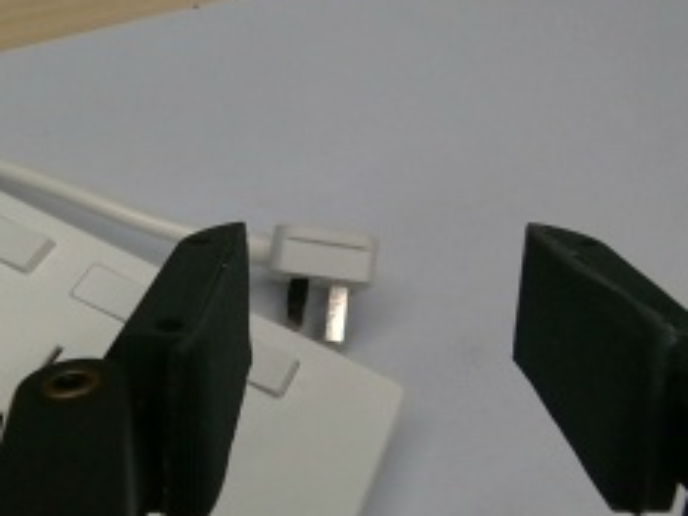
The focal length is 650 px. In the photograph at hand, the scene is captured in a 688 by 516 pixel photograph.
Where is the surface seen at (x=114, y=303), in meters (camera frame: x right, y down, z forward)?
(-0.072, 0.014, 0.200)

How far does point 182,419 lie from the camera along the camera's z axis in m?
0.08

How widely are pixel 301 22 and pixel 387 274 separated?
15.2 cm

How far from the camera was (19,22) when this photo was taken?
0.33 metres

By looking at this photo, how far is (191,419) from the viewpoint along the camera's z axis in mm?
77

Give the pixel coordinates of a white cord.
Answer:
(51, 188)

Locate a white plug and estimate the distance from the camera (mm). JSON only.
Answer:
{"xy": [318, 262], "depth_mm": 212}

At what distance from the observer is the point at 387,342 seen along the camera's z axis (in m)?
0.23

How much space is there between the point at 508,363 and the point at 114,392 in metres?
0.19

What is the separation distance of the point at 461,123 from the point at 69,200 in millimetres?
175

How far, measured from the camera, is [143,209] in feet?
0.82

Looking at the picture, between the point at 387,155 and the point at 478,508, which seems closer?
the point at 478,508

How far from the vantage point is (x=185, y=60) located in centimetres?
29.9

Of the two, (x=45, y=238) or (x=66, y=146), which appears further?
(x=66, y=146)

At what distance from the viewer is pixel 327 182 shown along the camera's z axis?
0.27 meters

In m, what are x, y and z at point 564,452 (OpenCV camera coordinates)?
(0.077, 0.067, 0.222)

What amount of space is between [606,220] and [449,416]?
0.12 metres

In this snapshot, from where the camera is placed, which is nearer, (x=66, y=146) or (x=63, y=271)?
(x=63, y=271)

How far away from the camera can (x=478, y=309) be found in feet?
0.81
